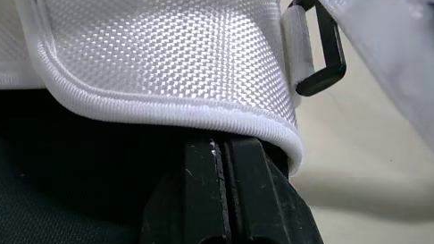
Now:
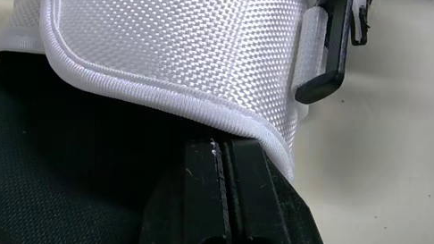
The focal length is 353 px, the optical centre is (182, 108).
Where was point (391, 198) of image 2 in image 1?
[373, 185]
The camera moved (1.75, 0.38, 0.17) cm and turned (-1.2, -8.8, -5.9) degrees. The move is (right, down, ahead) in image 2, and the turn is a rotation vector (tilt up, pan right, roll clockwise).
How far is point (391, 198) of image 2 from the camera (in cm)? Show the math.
Same point in image 1: (373, 185)
Lens distortion: small
Corrected for the turn = (373, 185) rotated by (1.2, 8.8, 5.9) degrees = (439, 209)
Shift in x = 439 − 391 = 48 px
Pixels from centre = 439 − 182 = 257 px
Depth = (focal length × move right − pixels from centre × move ahead) / shift = (353 × 1.75 − 257 × 0.17) / 48 = (617.75 − 43.69) / 48 = 574.06 / 48 = 12.0 cm
